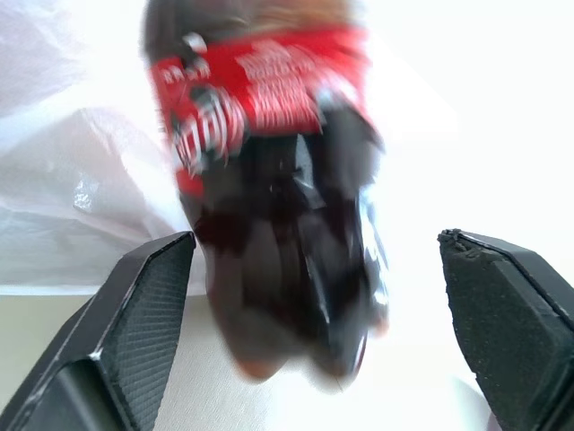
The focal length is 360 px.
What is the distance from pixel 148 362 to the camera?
0.231 feet

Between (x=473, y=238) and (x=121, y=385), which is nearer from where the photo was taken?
(x=121, y=385)

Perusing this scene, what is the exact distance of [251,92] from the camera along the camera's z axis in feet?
0.26

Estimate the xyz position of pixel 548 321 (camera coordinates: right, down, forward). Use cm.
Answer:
(4.7, 1.9, 6.2)

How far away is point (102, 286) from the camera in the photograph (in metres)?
0.07

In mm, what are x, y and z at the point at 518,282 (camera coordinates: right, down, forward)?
(46, 13, 68)

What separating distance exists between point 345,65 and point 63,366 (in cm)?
7.9

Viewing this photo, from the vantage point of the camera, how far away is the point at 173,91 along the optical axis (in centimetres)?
8.2

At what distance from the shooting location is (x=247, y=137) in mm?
81

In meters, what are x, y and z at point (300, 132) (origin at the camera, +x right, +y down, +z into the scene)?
(0.004, -0.019, 0.081)

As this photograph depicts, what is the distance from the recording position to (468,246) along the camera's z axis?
8.6 cm

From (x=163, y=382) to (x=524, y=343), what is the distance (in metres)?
0.07

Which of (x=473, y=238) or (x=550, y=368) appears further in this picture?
(x=473, y=238)

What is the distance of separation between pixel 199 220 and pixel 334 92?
0.05m

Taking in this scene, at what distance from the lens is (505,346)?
0.07 m

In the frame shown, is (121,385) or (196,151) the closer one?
(121,385)

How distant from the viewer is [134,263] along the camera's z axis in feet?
0.24

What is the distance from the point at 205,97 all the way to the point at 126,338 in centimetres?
5.3

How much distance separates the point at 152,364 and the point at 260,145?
5.2 cm

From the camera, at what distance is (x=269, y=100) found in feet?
0.26
